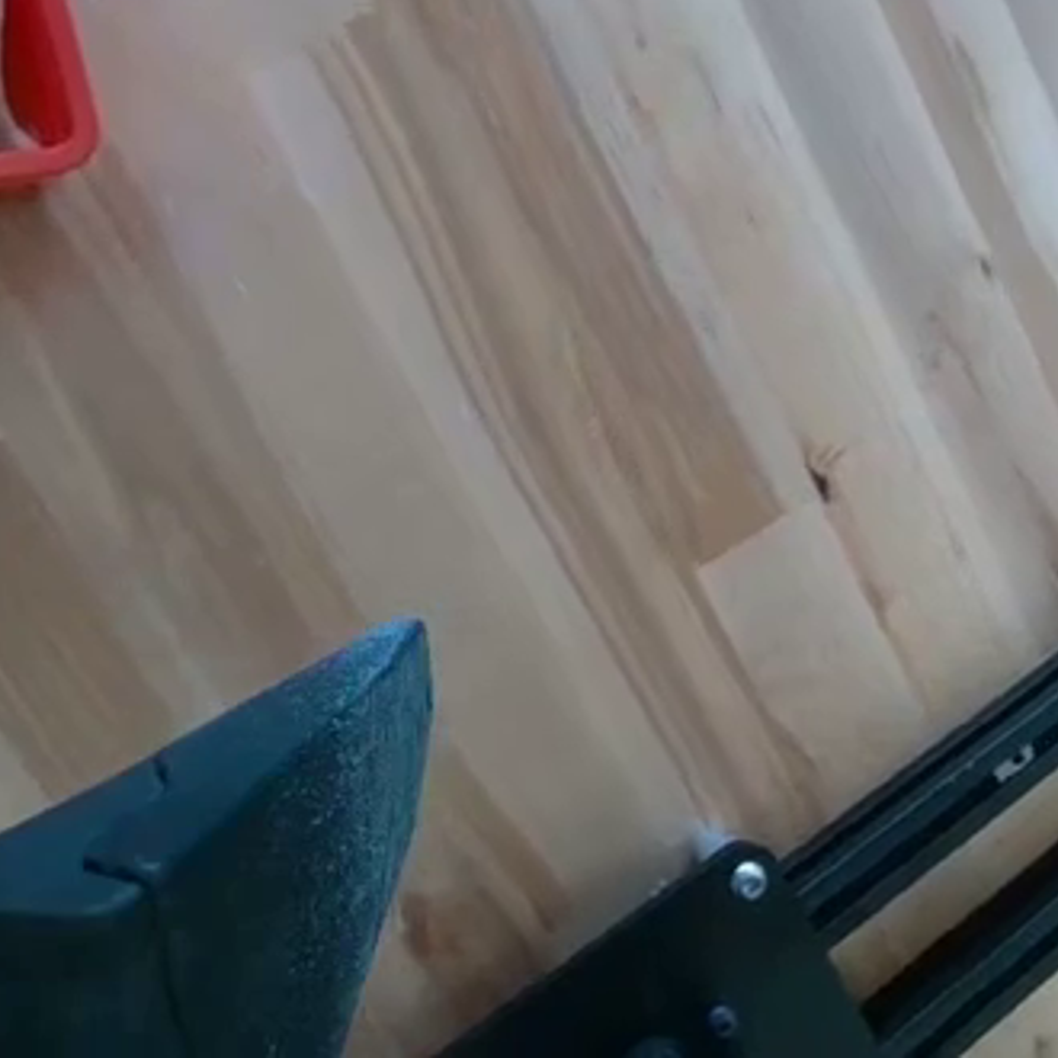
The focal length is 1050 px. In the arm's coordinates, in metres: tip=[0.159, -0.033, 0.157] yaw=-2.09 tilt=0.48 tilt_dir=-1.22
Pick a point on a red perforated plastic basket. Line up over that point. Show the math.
Red perforated plastic basket: at (46, 62)
Where the gripper would land: (496, 553)
Error right in the image ~ -0.100 m
Error up in the image ~ 0.106 m
Image right, in the arm's axes = (cos(yaw), sin(yaw)) = (cos(-2.09), sin(-2.09)) = (-0.496, -0.868)
Image up, in the arm's axes = (-sin(yaw), cos(yaw)) = (0.868, -0.496)
Move = error right * image right + error up * image up = -0.100 * (-0.496, -0.868) + 0.106 * (0.868, -0.496) = (0.142, 0.034) m
Target = tip + move = (0.159, -0.033) + (0.142, 0.034) = (0.301, 0.001) m
Distance to move = sqrt(0.142**2 + 0.034**2) = 0.146 m
Lined up before the move (within 0.02 m)? 0.146 >= 0.02, so no
